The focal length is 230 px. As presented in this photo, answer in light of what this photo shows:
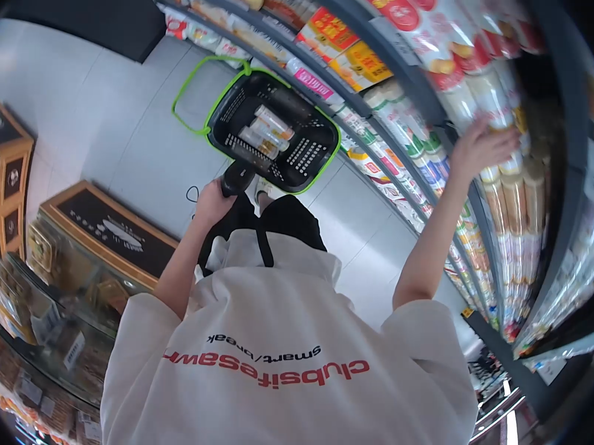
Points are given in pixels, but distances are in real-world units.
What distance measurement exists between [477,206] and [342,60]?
542mm

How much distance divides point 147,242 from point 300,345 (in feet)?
3.94

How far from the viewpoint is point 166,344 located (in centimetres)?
22.8

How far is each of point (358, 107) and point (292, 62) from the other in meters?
0.28

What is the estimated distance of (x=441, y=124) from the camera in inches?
14.08

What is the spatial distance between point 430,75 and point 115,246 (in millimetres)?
1338

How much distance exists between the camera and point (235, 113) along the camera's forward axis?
107.9 cm

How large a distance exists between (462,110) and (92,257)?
4.519 feet

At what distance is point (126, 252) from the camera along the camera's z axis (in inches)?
35.97

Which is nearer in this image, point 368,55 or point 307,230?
point 368,55

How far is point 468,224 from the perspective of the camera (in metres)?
0.80

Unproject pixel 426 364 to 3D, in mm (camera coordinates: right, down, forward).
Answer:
(158, 171, 200)

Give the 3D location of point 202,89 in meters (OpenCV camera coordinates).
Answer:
(-0.542, -0.772, 1.069)

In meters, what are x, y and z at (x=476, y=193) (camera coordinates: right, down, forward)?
(0.470, -0.071, 0.452)

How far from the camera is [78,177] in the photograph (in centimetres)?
104.2

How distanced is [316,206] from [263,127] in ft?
2.20

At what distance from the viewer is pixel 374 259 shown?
75.28 inches

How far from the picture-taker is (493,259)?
66.2 centimetres

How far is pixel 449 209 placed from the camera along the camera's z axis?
330 mm
